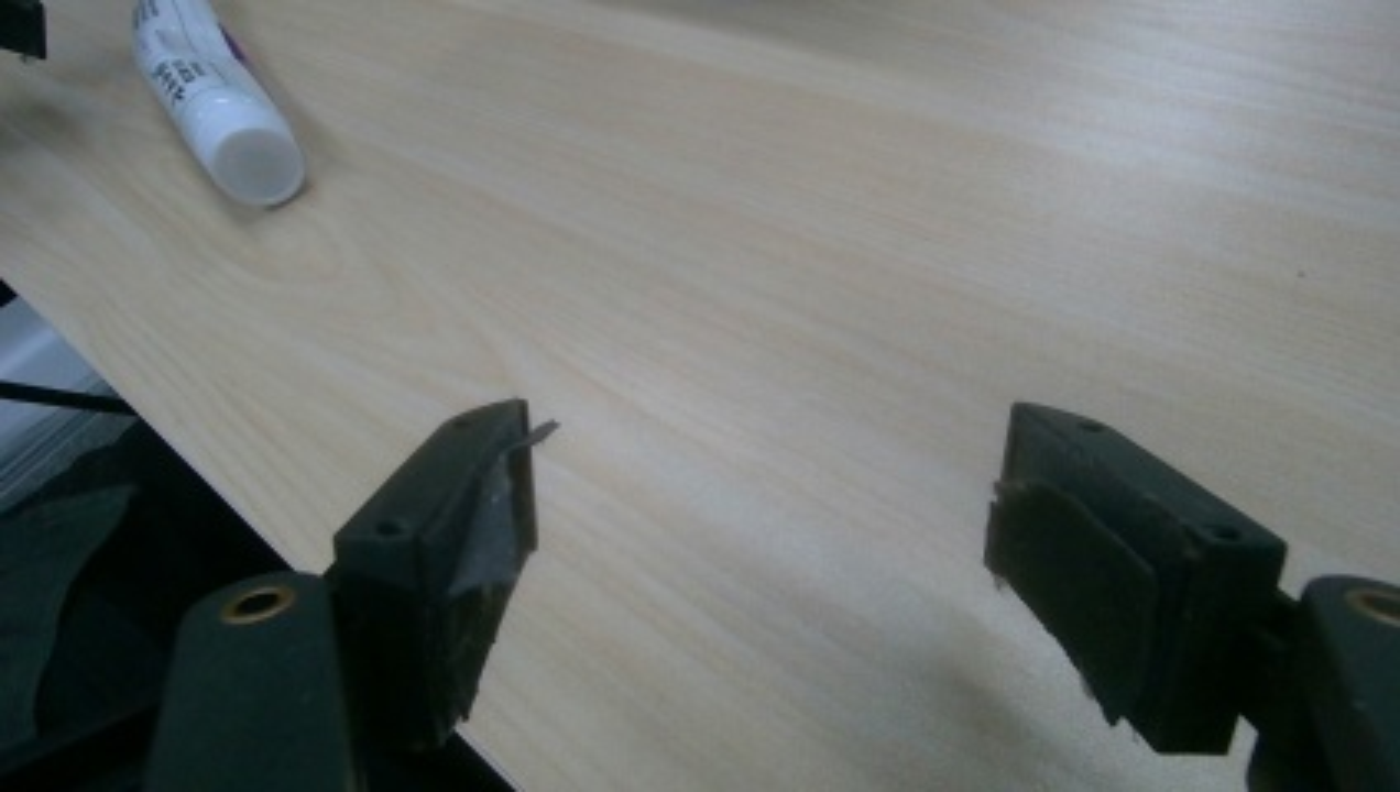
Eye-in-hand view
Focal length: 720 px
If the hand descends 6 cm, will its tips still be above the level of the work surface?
No
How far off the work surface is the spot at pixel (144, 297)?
0.0 cm
